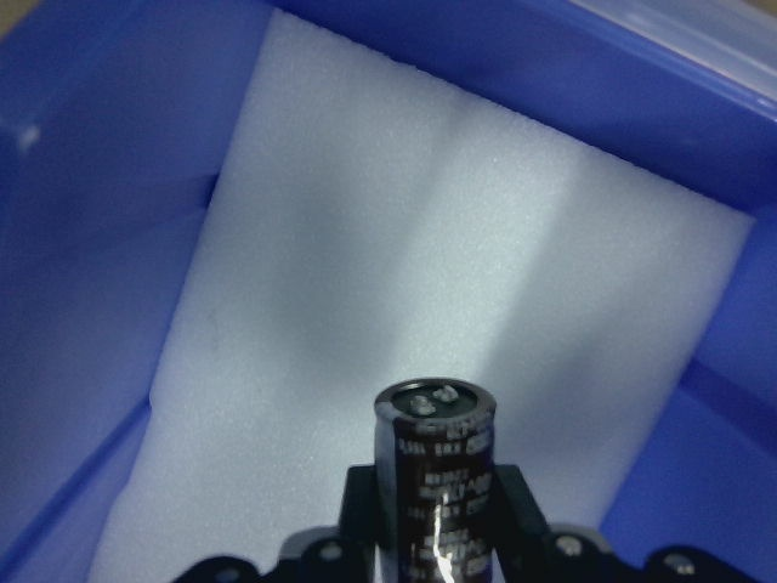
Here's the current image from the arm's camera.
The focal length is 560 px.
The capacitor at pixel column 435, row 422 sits 0.04 metres from the gripper's fingertips.
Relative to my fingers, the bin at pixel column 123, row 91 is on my left.
